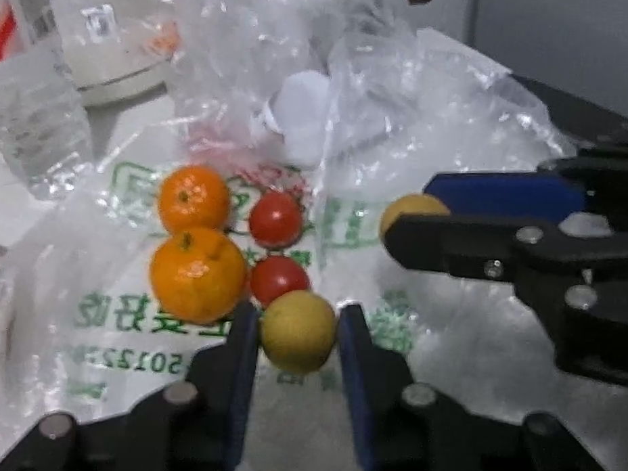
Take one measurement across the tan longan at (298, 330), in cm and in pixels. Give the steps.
True size ~ 2.5 cm
Opposite edges: (298, 290), (298, 375)
Size in pixels = 375 - 290 = 85 px
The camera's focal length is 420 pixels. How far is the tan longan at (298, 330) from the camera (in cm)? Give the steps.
Distance = focal length * true size / size in pixels = 420 * 2.5 / 85 = 12.4 cm
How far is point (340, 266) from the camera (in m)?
0.21
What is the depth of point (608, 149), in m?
0.12
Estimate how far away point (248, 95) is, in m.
0.24
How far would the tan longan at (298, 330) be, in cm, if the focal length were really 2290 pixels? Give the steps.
Distance = focal length * true size / size in pixels = 2290 * 2.5 / 85 = 67.4 cm
